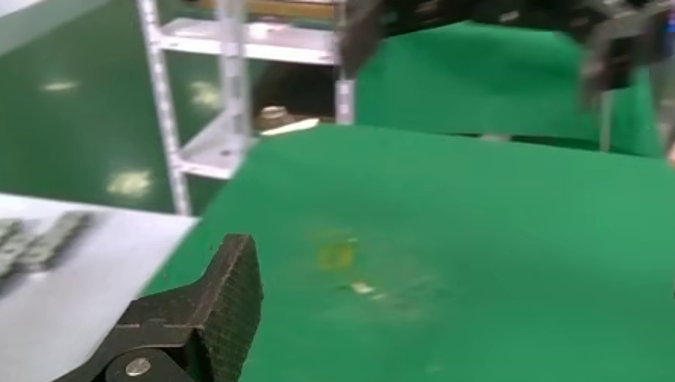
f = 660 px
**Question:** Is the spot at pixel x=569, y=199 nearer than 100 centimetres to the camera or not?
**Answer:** yes

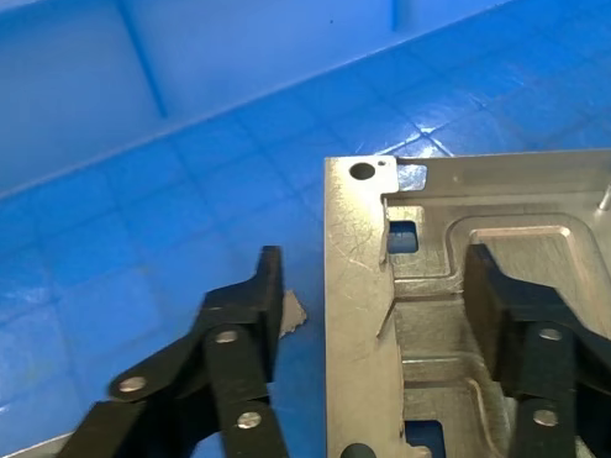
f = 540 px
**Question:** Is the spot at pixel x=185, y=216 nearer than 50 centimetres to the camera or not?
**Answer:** yes

